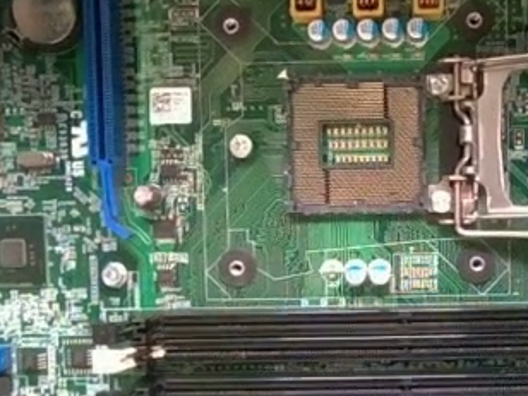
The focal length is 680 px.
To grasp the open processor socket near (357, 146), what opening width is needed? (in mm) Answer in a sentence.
The open processor socket near (357, 146) is roughly 40 mm across.

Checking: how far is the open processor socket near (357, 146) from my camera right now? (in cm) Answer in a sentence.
The open processor socket near (357, 146) sits 21.0 cm from the camera.

